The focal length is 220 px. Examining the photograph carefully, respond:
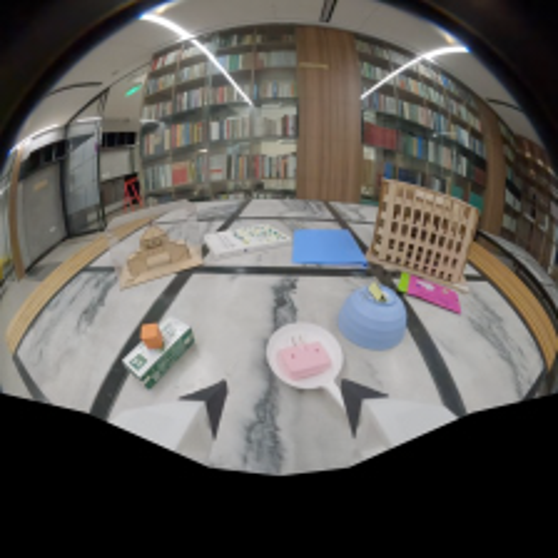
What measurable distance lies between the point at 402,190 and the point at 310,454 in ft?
2.162

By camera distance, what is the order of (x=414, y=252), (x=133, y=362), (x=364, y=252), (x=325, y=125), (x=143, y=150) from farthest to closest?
(x=143, y=150)
(x=325, y=125)
(x=364, y=252)
(x=414, y=252)
(x=133, y=362)

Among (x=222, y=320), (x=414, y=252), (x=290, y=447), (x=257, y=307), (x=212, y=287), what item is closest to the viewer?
(x=290, y=447)

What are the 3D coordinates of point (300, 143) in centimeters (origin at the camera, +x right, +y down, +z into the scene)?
(21.8, -142.3, 192.4)

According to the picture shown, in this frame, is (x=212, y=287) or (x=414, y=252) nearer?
(x=212, y=287)

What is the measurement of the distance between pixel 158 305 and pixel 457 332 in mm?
703

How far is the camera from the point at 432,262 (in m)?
0.553

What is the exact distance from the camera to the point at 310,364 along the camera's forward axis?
287 millimetres

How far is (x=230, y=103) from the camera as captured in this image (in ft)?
5.772

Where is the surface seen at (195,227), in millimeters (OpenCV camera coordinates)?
(-272, -172, 660)

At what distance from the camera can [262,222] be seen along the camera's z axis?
1024 millimetres

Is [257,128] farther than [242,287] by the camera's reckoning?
Yes

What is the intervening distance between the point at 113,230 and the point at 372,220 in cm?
122.8

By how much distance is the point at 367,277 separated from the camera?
0.575m

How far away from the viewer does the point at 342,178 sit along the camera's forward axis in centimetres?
205.3

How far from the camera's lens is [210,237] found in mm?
796

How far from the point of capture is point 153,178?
7.072 ft

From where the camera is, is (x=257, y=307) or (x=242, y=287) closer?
(x=257, y=307)

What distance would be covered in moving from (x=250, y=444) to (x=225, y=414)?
5.6 cm

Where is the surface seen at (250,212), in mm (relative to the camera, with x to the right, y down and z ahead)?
(-165, -389, 1204)

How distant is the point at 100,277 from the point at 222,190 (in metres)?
2.115

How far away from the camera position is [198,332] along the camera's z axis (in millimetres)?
386

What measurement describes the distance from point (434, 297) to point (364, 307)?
0.287m
